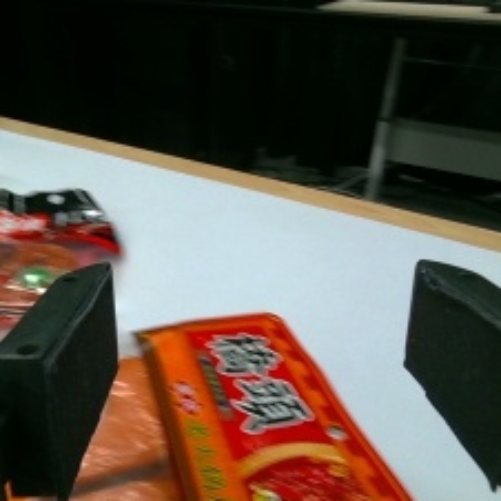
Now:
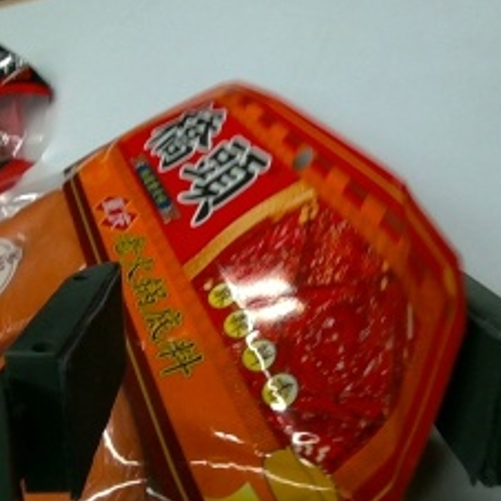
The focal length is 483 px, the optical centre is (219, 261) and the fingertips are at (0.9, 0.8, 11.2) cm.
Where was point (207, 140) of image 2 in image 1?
[261, 370]
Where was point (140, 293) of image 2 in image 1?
[204, 477]
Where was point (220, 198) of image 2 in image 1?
[268, 421]
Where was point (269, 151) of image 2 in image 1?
[310, 408]
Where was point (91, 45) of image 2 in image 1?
[161, 224]
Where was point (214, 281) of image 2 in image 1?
[261, 486]
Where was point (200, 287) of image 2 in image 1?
[248, 485]
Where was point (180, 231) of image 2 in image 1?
[233, 431]
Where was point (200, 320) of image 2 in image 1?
out of view
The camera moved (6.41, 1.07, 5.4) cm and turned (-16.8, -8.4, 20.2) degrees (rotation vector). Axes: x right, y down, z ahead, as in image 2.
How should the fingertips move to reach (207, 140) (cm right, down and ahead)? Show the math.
Match in image 1: (261, 370)
Lens distortion: small
Without the rotation = (261, 370) rotated by (16.8, 8.4, -20.2) degrees = (342, 196)
Parallax in x = 342 - 207 = 135 px
Pixels from centre = 342 - 219 = 123 px
Depth = (focal length * move right - pixels from centre * move ahead) / parallax = (483 * 6.41 - 123 * 5.4) / 135 = (3096.03 - 664.2) / 135 = 2431.83 / 135 = 18.0 cm
Right of the camera = (x - centre x) * depth / focal length = (207 - 219) * 18.0 / 483 = -0.4 cm
Down from the camera = (y - centre y) * depth / focal length = (140 - 261) * 18.0 / 483 = -4.5 cm
Offset = (right, down, depth) - fingertips = (-0.4, -4.5, 18.0) - (0.9, 0.8, 11.2) = (-1.3, -5.3, 6.8) cm
If I closed now, would that point be between the fingertips? no
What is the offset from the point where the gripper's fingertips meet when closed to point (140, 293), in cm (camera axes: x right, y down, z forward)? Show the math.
Match in image 1: (204, 477)
Lens distortion: small
Without the rotation = (204, 477) rotated by (16.8, 8.4, -20.2) degrees = (320, 308)
Parallax in x = 320 - 140 = 180 px
Pixels from centre = 320 - 219 = 101 px
Depth = (focal length * move right - pixels from centre * move ahead) / parallax = (483 * 6.41 - 101 * 5.4) / 180 = (3096.03 - 545.4) / 180 = 2550.63 / 180 = 14.2 cm
Right of the camera = (x - centre x) * depth / focal length = (140 - 219) * 14.2 / 483 = -2.3 cm
Down from the camera = (y - centre y) * depth / focal length = (293 - 261) * 14.2 / 483 = 0.9 cm
Offset = (right, down, depth) - fingertips = (-2.3, 0.9, 14.2) - (0.9, 0.8, 11.2) = (-3.2, 0.1, 3.0) cm
If I closed now, would that point be between the fingertips? no
